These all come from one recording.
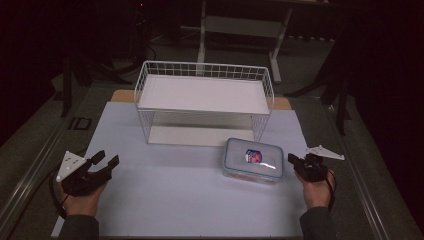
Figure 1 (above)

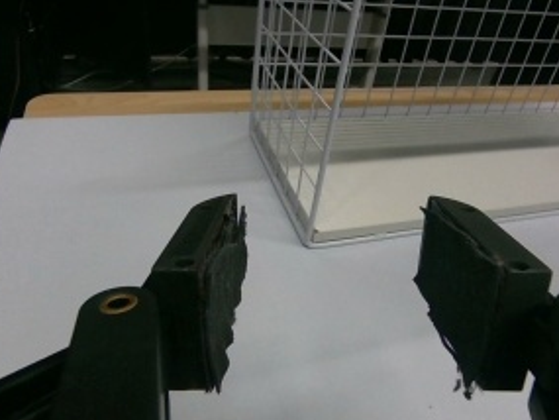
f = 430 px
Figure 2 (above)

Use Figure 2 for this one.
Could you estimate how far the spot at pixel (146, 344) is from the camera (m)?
0.061
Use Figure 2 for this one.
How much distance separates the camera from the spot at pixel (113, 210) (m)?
0.302
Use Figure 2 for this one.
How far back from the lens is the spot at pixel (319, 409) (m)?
0.204
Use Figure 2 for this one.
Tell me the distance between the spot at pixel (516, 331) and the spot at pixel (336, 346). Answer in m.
0.166
